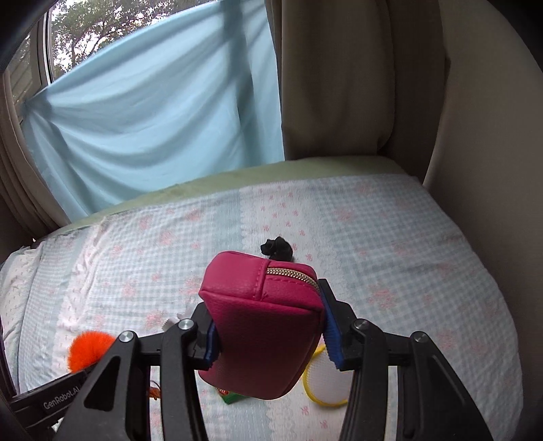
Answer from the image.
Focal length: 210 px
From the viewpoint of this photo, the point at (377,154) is 647 mm away.
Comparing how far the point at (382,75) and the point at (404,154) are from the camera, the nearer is the point at (382,75).
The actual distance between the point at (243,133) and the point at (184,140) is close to 239 mm.
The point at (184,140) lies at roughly 723 mm from the camera.
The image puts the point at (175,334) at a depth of 69 mm.
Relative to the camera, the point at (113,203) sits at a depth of 836 mm.
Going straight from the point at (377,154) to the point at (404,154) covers 108 mm.
